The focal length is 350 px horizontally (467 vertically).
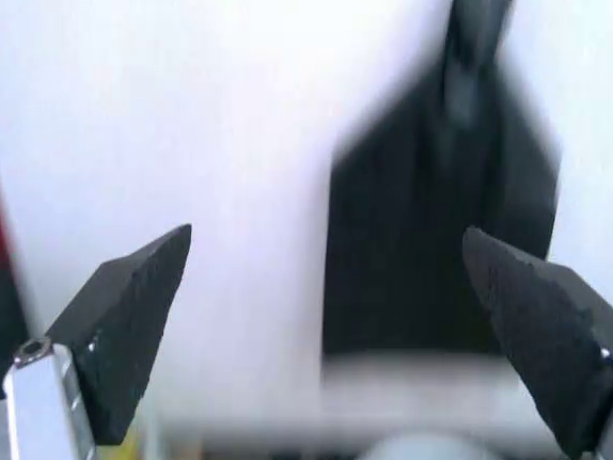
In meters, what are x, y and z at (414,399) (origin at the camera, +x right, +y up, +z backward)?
(0.193, -0.225, -0.610)

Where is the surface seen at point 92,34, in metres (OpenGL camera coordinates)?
(-0.249, 0.171, -0.397)

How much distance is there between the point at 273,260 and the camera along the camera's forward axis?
507mm

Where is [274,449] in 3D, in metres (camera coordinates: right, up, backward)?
(-0.058, -0.308, -0.636)

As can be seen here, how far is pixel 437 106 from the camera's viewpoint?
42.4 centimetres

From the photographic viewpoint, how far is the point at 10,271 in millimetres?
492

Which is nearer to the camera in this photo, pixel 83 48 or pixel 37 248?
pixel 83 48

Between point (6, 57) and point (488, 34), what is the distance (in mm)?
555

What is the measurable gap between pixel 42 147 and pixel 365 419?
59.1cm

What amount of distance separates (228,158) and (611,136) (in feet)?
1.650

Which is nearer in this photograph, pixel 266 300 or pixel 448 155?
pixel 448 155

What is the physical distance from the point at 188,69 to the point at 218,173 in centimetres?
10.2

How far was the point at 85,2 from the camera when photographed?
0.386 meters

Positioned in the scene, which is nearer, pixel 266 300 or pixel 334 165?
pixel 334 165

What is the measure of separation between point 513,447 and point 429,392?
21.8 cm

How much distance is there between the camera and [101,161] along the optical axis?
1.468 ft

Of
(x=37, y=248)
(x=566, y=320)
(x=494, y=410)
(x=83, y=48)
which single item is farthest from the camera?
(x=494, y=410)

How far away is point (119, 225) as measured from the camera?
47.7 centimetres

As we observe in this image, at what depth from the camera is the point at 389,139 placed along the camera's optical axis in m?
0.432

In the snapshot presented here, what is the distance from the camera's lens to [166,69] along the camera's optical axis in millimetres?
414

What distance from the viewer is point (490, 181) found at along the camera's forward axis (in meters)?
0.455

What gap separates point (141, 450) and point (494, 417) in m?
0.619

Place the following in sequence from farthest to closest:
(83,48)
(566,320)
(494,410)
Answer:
(494,410), (83,48), (566,320)
